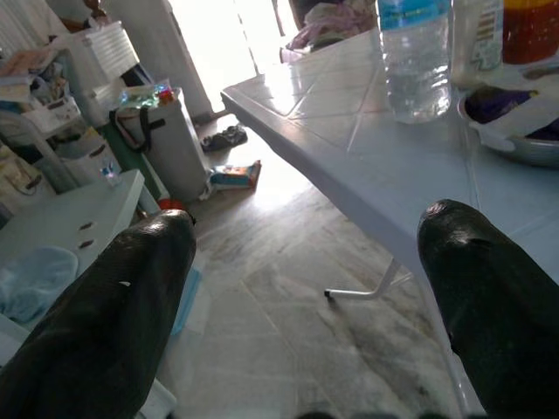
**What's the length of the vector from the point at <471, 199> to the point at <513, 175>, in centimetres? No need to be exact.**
The distance is about 4 centimeters.

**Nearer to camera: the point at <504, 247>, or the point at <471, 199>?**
Should be the point at <504, 247>.

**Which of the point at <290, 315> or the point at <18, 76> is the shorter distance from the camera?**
The point at <290, 315> is closer to the camera.

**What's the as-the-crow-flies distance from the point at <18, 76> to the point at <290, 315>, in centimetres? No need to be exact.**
Straight line: 124 centimeters.

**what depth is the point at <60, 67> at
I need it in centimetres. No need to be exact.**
136 centimeters.

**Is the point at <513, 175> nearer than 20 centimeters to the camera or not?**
no

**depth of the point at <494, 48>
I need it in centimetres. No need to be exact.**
Maybe 37 centimeters.

